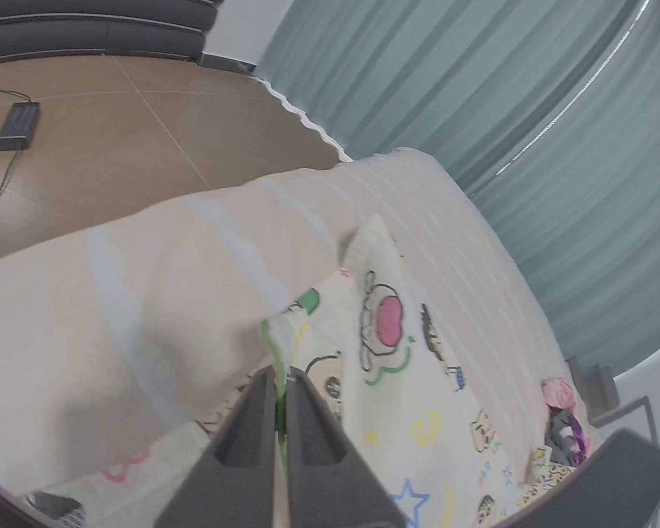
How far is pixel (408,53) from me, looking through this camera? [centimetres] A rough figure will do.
107 cm
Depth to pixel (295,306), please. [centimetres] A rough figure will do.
14 cm
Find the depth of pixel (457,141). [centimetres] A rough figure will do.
118 cm
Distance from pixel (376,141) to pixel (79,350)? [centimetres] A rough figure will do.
159 cm
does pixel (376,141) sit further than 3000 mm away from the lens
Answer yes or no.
No
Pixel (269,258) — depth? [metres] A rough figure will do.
0.15 m
